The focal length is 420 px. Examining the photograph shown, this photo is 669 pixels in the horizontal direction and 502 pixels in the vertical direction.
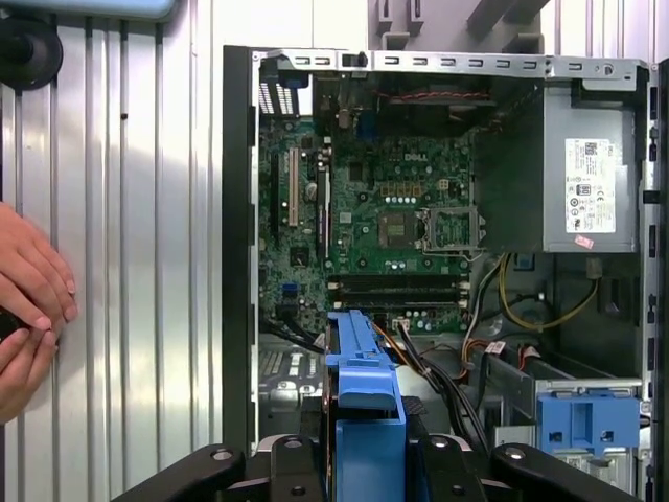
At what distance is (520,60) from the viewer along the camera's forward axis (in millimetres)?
327

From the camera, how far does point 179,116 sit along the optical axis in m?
0.490

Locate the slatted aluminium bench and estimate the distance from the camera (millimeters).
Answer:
[135,210], 486 millimeters

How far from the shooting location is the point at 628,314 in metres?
0.347

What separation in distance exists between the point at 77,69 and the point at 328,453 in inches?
21.47

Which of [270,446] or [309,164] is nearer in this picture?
[270,446]

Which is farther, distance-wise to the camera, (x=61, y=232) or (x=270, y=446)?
(x=61, y=232)

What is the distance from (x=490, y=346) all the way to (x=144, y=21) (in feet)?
1.737

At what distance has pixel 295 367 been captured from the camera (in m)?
0.400

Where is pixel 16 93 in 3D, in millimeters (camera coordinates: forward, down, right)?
(482, -192, -373)

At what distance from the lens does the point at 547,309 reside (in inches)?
19.54

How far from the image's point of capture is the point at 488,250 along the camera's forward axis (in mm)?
452

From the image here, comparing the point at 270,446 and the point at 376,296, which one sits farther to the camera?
the point at 376,296

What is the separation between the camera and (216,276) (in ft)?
1.604

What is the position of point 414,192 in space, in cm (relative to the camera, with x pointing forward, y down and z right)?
(47.7, -7.4, 9.4)

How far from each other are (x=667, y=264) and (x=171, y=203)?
0.493 m

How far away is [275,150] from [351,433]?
0.397 m

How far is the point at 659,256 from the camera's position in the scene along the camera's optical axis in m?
0.336
